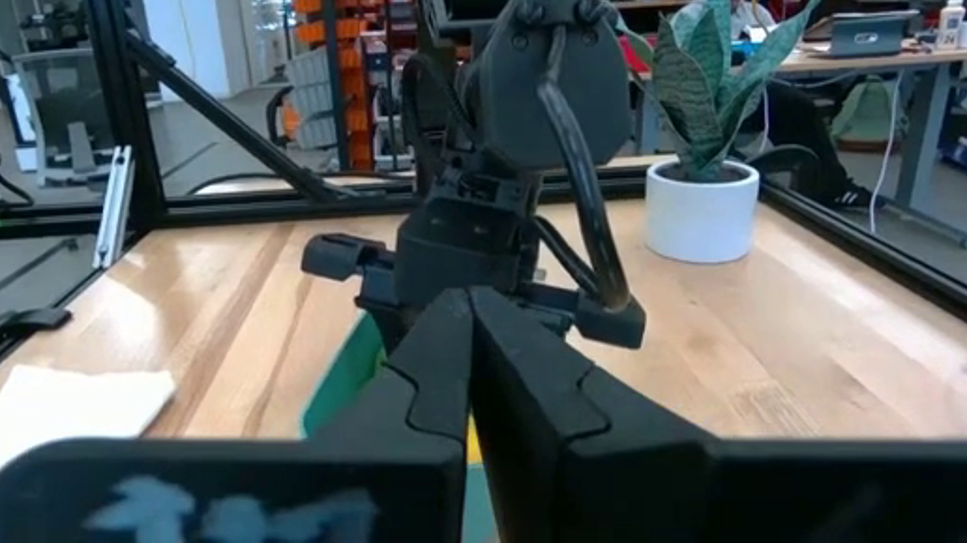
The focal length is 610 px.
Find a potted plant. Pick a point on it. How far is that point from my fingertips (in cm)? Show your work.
Where the fingertips would meet: pixel (463, 311), depth ~ 10.9 cm
Potted plant: pixel (699, 190), depth ~ 53.1 cm
Ahead = object depth - fingertip depth = 53.1 - 10.9 = 42.2 cm
Right of the fingertips ~ 24.7 cm
Down from the fingertips ~ -3.4 cm
Distance = sqrt(ahead**2 + right**2 + down**2) = sqrt(42.2**2 + 24.7**2 + (-3.4)**2) = 49.0 cm
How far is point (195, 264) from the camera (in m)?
0.639
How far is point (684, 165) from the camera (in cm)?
56.0
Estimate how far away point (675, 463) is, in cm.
3.9
